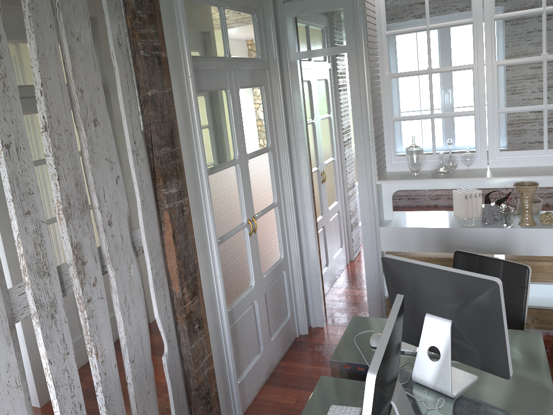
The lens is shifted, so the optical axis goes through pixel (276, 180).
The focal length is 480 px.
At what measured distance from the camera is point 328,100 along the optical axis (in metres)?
4.78

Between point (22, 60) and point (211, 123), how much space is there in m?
2.53

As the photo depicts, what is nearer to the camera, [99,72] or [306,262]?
[99,72]

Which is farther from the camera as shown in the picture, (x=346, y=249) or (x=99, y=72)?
(x=346, y=249)

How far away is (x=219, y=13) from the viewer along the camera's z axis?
286 centimetres

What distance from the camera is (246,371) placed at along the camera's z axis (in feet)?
9.91

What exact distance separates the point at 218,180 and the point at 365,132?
3.93 feet

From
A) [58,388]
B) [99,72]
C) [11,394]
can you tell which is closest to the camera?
[11,394]

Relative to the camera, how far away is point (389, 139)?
3700 mm

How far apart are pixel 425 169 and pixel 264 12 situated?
166cm

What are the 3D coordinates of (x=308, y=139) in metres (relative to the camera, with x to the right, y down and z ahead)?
(0.26, -0.33, 3.84)

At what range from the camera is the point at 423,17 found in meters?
3.44

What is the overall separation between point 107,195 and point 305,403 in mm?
1902

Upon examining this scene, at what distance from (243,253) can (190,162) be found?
86 cm

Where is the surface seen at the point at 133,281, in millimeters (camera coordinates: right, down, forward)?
(-621, 438, 2072)

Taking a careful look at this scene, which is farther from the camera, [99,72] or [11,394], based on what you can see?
[99,72]

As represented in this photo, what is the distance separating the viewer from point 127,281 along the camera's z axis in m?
2.04

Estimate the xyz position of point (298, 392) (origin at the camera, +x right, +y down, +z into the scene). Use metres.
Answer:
(0.15, 1.37, 3.10)

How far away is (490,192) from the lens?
3475 mm

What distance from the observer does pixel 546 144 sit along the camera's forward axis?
329 centimetres

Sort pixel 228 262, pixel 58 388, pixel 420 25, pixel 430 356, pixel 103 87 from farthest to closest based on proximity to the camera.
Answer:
pixel 103 87 → pixel 420 25 → pixel 228 262 → pixel 430 356 → pixel 58 388

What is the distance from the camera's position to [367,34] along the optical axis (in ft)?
10.8

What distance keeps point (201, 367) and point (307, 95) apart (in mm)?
2552
